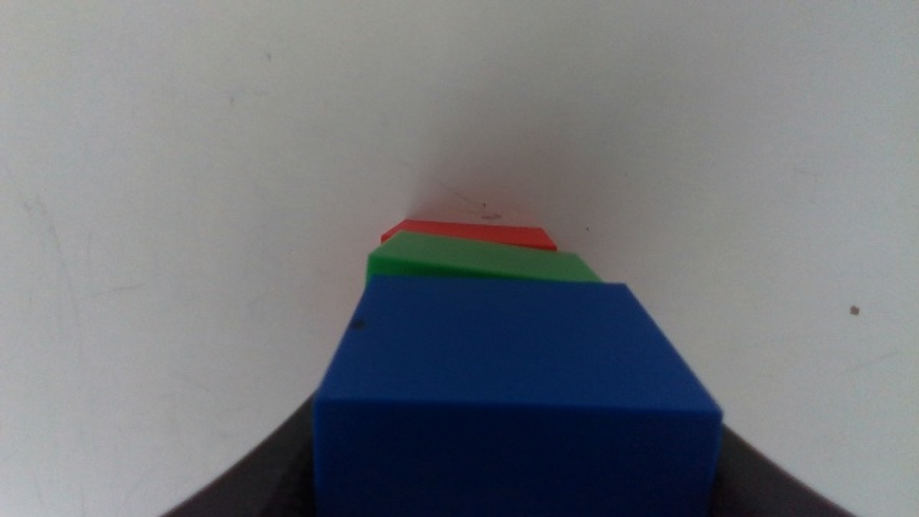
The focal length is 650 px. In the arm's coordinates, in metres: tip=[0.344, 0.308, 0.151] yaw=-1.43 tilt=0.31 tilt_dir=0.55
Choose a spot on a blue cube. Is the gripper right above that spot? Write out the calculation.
Blue cube: at (511, 402)
Spot straight below the gripper: (496, 430)
Offset right in the image ≈ 0.004 m
Offset up in the image ≈ 0.014 m
Image right, in the arm's axes = (cos(yaw), sin(yaw)) = (cos(-1.43), sin(-1.43)) = (0.140, -0.990)
Image up, in the arm's axes = (-sin(yaw), cos(yaw)) = (0.990, 0.140)
Move = offset right * image right + offset up * image up = 0.004 * (0.140, -0.990) + 0.014 * (0.990, 0.140) = (0.014, -0.002) m
New position = tip + move = (0.344, 0.308) + (0.014, -0.002) = (0.358, 0.306) m
Length of the move = sqrt(0.014^2 + (-0.002)^2) = 0.014 m
Lined up (within 0.02 m)? 0.014 < 0.02, so yes
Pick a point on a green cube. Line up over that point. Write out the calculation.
Green cube: at (481, 262)
Spot straight below the gripper: (496, 430)
Offset right in the image ≈ -0.006 m
Offset up in the image ≈ 0.028 m
Image right, in the arm's axes = (cos(yaw), sin(yaw)) = (cos(-1.43), sin(-1.43)) = (0.140, -0.990)
Image up, in the arm's axes = (-sin(yaw), cos(yaw)) = (0.990, 0.140)
Move = offset right * image right + offset up * image up = -0.006 * (0.140, -0.990) + 0.028 * (0.990, 0.140) = (0.027, 0.010) m
New position = tip + move = (0.344, 0.308) + (0.027, 0.010) = (0.371, 0.318) m
Length of the move = sqrt(0.027^2 + 0.010^2) = 0.029 m
Lined up to begin with (within 0.02 m)? 0.029 >= 0.02, so no
